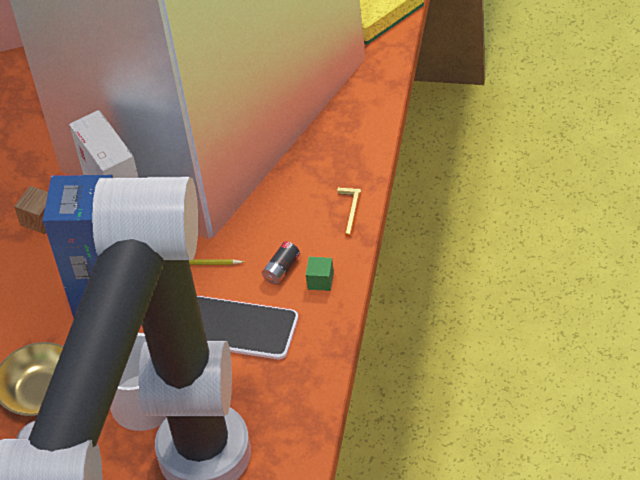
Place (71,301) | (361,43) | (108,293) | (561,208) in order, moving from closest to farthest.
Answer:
(108,293), (71,301), (361,43), (561,208)

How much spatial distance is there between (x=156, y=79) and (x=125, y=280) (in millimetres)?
430

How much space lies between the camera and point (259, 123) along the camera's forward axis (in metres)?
2.321

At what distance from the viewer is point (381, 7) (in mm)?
2521

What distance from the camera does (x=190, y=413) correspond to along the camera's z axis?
1.995 metres

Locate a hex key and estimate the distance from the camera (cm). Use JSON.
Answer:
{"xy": [353, 207], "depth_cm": 233.5}

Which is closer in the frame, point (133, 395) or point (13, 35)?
point (133, 395)

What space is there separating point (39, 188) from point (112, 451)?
429 millimetres

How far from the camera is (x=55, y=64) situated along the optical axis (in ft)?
7.352

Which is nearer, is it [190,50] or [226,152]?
[190,50]

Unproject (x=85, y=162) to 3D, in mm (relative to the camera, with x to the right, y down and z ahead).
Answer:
(-283, -94, 2247)

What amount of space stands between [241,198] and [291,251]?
0.122 metres

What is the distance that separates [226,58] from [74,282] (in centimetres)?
31.8

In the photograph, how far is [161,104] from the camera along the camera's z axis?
216.7cm

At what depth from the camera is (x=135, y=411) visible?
6.981 ft

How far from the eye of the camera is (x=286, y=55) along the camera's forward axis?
2.312 meters

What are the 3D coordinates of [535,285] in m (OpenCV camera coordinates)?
(0.356, 0.075, 3.076)

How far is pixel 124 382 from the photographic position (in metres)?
2.199

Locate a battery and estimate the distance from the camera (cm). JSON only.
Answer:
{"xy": [281, 263], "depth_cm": 226.7}
